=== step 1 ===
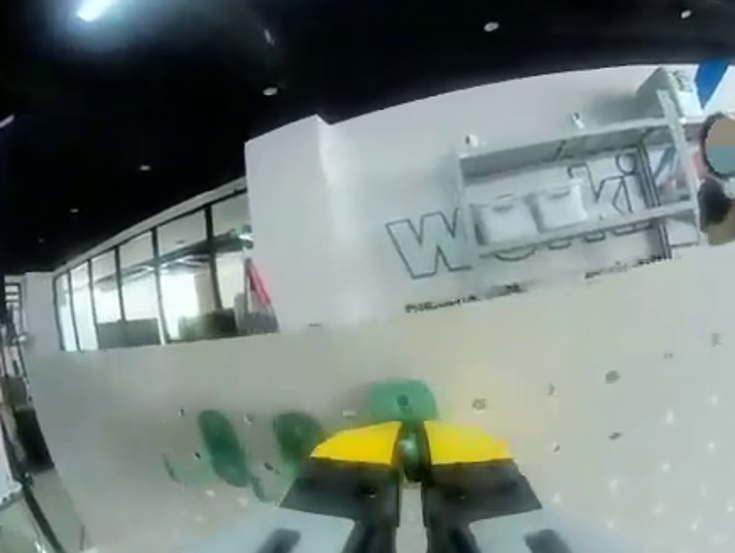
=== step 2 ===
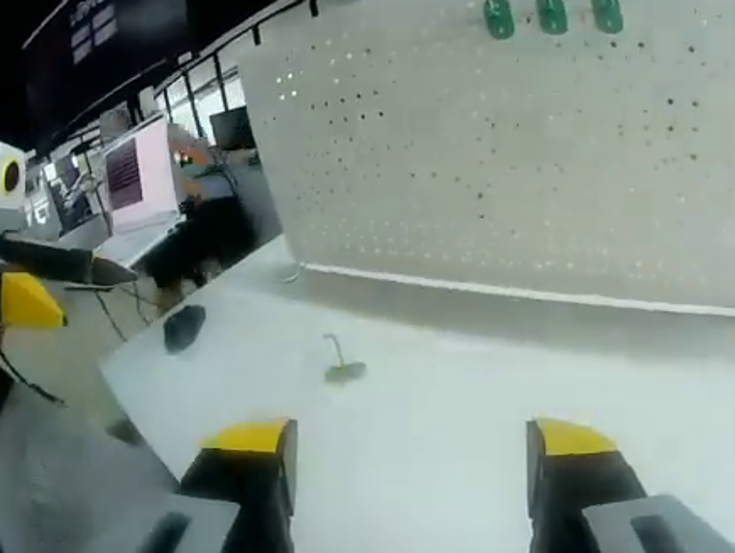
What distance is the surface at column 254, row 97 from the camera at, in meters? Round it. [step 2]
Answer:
0.5m
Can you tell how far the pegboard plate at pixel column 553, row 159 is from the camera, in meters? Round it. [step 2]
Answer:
0.3m
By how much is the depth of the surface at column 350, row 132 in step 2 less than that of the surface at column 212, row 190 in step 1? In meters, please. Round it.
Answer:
3.5m
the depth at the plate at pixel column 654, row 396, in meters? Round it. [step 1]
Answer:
0.1m
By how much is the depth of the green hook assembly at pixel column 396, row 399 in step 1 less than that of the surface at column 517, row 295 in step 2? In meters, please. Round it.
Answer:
0.3m
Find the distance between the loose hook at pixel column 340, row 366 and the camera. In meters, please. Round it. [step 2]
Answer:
0.4m
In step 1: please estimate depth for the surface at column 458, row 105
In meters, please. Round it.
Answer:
2.5m
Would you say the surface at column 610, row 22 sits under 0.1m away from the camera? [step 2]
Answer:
No
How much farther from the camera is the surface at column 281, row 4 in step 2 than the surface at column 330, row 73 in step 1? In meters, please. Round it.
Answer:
1.2m
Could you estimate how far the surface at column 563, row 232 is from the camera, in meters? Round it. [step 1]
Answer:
1.7m
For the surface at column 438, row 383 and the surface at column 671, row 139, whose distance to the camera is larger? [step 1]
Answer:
The surface at column 671, row 139
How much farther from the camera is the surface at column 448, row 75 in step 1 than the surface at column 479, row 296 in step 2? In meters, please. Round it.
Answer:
1.9m
